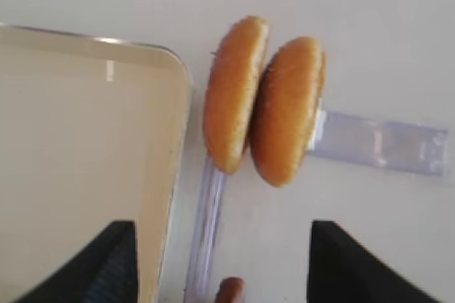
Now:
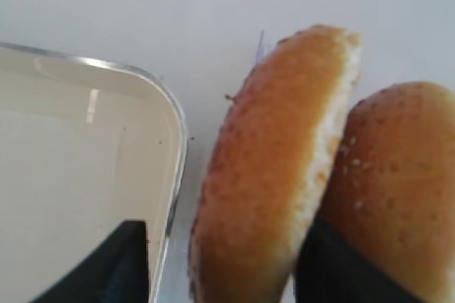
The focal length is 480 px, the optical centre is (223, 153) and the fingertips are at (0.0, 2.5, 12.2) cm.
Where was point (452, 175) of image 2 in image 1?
[305, 65]
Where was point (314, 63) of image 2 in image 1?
[247, 32]
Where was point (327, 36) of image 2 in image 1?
[252, 20]
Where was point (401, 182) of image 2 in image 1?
[286, 72]
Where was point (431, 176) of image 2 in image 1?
[297, 67]
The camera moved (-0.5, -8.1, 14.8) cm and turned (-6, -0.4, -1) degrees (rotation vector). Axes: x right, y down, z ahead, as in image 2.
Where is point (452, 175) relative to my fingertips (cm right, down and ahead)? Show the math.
Same point in image 1: (305, 65)
Lens distortion: small
Without the rotation = (305, 65) rotated by (6, 0.4, 1) degrees = (313, 13)
Disparity in y = 13 - 175 = -162 px
Pixels from centre = 13 - 153 = -140 px
Depth = (focal length * move down - pixels from centre * move ahead) / disparity = (480 * (-8.1) - (-140) * 14.8) / (-162) = (-3888 - (-2072)) / (-162) = -1816 / (-162) = 11.2 cm
Right of the camera = (x - centre x) * depth / focal length = (452 - 223) * 11.2 / 480 = 5.3 cm
Down from the camera = (y - centre y) * depth / focal length = (175 - 153) * 11.2 / 480 = 0.5 cm
Offset = (right, down, depth) - fingertips = (5.3, 0.5, 11.2) - (0.0, 2.5, 12.2) = (5.3, -2.0, -1.0) cm
Would the fingertips close on that exact spot? no
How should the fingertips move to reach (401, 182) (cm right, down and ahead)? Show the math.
Same point in image 1: (286, 72)
Lens distortion: small
Without the rotation = (286, 72) rotated by (6, 0.4, 1) degrees = (293, 20)
Disparity in y = 20 - 182 = -162 px
Pixels from centre = 20 - 153 = -133 px
Depth = (focal length * move down - pixels from centre * move ahead) / disparity = (480 * (-8.1) - (-133) * 14.8) / (-162) = (-3888 - (-1968.4)) / (-162) = -1919.6 / (-162) = 11.8 cm
Right of the camera = (x - centre x) * depth / focal length = (401 - 223) * 11.8 / 480 = 4.4 cm
Down from the camera = (y - centre y) * depth / focal length = (182 - 153) * 11.8 / 480 = 0.7 cm
Offset = (right, down, depth) - fingertips = (4.4, 0.7, 11.8) - (0.0, 2.5, 12.2) = (4.4, -1.8, -0.4) cm
Would the fingertips close on that exact spot? no
